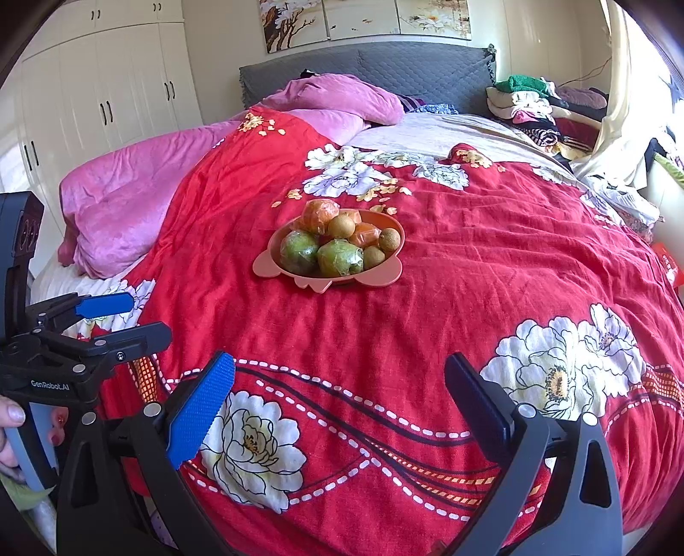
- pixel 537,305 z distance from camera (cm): 18
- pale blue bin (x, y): pale blue bin not found
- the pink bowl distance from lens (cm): 24
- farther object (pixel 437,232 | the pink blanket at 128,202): pink blanket at 128,202
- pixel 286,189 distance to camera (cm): 45
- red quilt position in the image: 470,265
